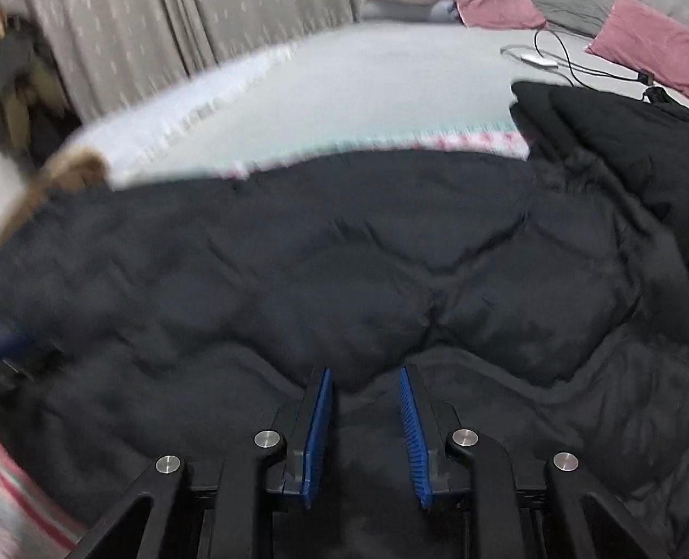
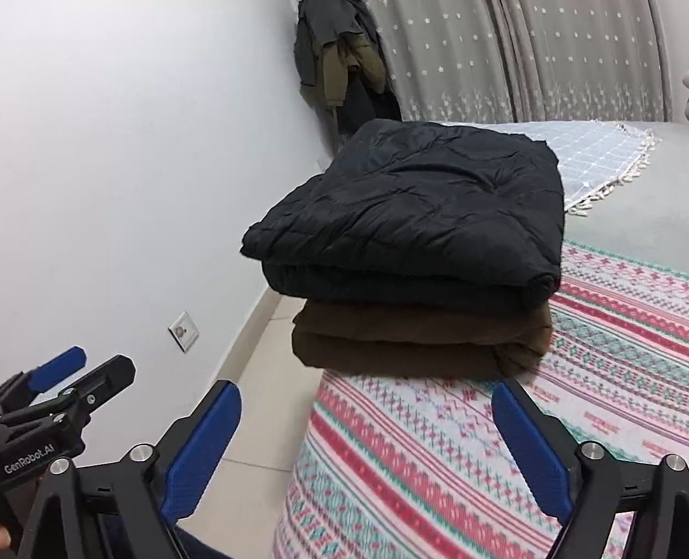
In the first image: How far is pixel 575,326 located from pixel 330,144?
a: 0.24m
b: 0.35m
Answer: b
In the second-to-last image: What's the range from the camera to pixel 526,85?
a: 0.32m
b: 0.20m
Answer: a
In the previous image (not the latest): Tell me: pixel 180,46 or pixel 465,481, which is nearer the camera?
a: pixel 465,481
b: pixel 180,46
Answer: a
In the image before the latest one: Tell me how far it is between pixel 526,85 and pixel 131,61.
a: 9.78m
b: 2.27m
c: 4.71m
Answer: b
